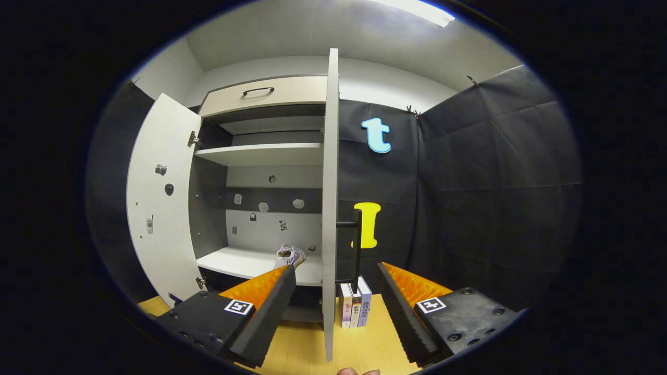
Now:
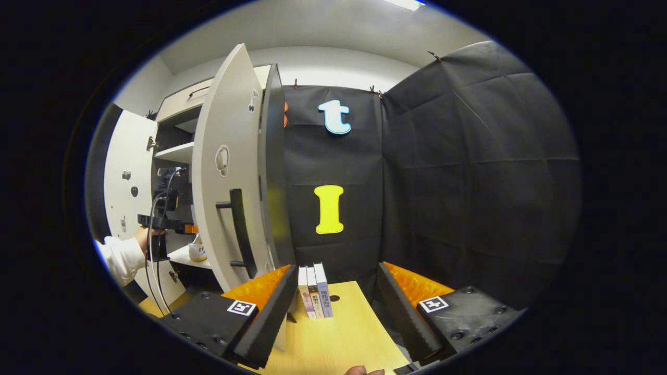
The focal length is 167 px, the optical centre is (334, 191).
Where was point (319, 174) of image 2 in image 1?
[359, 191]
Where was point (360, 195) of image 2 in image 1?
[395, 213]
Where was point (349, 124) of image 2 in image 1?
[390, 144]
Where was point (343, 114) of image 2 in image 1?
[383, 133]
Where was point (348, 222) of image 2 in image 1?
[381, 238]
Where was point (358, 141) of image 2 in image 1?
[396, 161]
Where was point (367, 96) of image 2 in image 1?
[404, 116]
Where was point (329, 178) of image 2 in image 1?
[368, 195]
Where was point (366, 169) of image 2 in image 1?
[402, 188]
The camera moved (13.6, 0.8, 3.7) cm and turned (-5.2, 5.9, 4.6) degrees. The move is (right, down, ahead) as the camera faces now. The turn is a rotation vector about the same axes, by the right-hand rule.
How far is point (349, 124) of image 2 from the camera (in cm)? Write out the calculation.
Match in image 1: (390, 144)
Lens distortion: too large to triangulate
Estimated depth ~ 104.0 cm
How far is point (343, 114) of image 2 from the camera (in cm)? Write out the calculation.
Match in image 1: (383, 133)
Lens distortion: too large to triangulate
Estimated depth ~ 102.8 cm
